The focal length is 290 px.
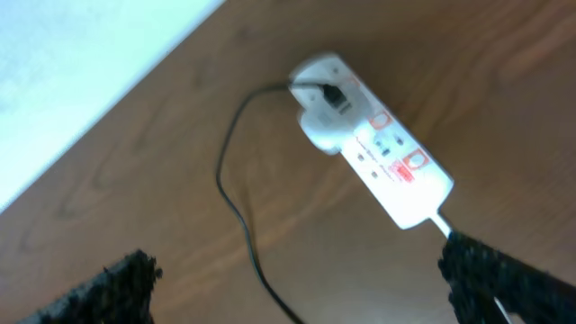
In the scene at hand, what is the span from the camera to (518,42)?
0.292 metres

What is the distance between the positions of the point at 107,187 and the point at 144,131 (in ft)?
0.357

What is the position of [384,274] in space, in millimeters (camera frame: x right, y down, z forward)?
(100, 114, 291)

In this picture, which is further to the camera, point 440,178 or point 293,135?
point 293,135

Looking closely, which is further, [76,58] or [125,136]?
[125,136]

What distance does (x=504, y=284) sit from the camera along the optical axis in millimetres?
67

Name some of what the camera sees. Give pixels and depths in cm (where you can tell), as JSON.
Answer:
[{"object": "red switches", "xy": [405, 170], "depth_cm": 28.2}, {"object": "cable", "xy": [219, 179]}]

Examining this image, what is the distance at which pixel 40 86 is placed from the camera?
0.414 meters

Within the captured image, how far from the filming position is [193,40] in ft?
1.507

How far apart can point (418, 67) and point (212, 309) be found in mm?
372

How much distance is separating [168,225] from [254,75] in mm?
239

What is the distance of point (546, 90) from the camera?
0.899ft

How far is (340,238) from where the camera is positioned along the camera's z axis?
0.315 meters

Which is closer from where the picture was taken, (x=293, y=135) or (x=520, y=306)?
(x=520, y=306)

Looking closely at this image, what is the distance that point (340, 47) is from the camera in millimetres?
362

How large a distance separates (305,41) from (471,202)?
0.269 m

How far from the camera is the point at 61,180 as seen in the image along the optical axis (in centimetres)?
51.2

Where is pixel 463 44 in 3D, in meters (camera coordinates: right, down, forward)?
(0.192, -0.125, 0.311)
